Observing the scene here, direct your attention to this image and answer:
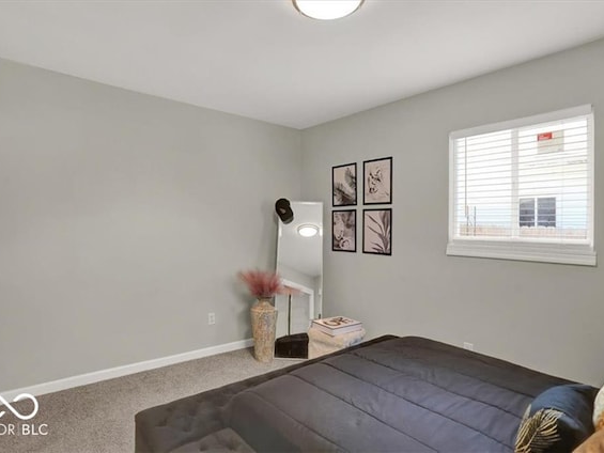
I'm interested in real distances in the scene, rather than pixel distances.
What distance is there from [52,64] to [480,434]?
3449mm

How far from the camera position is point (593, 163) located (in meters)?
2.37

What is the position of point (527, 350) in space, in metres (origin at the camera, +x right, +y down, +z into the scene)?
(1.61, 0.89, 2.64)

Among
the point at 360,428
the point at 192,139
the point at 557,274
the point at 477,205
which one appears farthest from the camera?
the point at 192,139

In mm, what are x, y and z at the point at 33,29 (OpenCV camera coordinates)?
(-1675, -1230, 2206)

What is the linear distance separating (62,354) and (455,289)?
322 cm

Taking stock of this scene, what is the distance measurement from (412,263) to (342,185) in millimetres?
1163

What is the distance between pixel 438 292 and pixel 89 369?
301cm

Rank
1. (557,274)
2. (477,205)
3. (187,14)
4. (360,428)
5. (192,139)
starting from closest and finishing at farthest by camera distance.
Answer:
(360,428) → (187,14) → (557,274) → (477,205) → (192,139)

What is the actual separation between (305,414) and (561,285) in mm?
2092

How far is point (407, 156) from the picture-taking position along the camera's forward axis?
3.40m

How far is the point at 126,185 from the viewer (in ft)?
10.3

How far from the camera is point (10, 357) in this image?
2.60 meters

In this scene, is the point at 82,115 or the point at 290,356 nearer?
the point at 82,115

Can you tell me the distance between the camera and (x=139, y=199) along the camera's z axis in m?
3.21

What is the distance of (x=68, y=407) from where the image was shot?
2529mm

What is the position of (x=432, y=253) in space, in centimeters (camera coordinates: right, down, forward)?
(114, 24, 321)

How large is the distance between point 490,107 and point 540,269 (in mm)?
1275

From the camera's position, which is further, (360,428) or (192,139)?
(192,139)

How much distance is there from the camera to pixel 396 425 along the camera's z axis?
129 cm

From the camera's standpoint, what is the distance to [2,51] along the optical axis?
2.48 meters

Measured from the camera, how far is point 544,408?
3.83 ft

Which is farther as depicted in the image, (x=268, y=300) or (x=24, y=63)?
(x=268, y=300)
